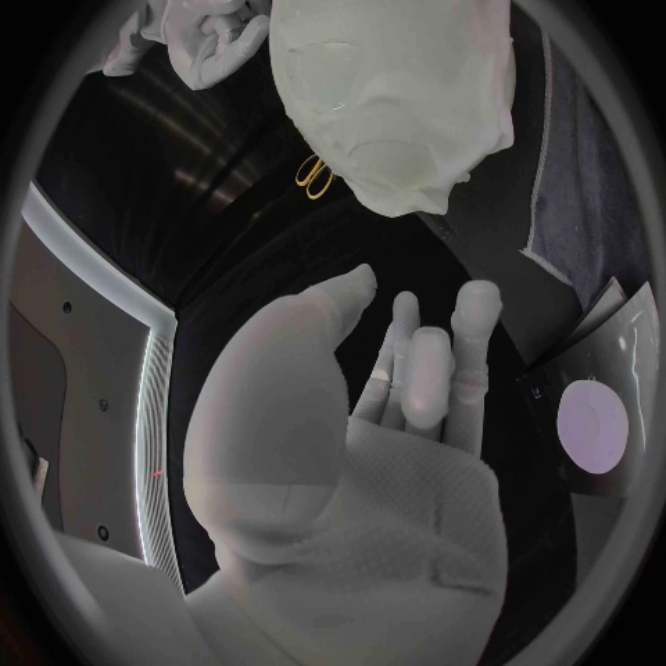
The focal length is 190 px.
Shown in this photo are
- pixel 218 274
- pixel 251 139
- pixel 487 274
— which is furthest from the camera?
pixel 218 274

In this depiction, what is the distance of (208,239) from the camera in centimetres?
97.5

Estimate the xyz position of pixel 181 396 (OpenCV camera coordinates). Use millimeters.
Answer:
(-946, 303, 887)

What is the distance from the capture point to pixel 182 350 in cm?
99.9

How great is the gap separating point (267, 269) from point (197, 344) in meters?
0.576

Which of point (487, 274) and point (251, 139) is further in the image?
point (251, 139)

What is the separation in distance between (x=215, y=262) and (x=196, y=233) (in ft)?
0.671

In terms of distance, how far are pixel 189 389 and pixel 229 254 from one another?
69.2 cm

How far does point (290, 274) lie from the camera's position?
2.628 ft

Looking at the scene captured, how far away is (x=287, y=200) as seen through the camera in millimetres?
928

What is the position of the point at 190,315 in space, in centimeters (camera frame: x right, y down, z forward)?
(-100.2, -10.1, 105.9)

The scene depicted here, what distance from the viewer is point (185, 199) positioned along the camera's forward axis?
0.752m

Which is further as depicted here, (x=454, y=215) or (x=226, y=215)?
(x=226, y=215)

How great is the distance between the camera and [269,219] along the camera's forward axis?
95.0 cm

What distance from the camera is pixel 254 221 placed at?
1.002 meters

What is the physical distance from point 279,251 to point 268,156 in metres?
0.470

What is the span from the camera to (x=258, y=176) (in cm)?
87.8

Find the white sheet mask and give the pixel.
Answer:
(396, 97)
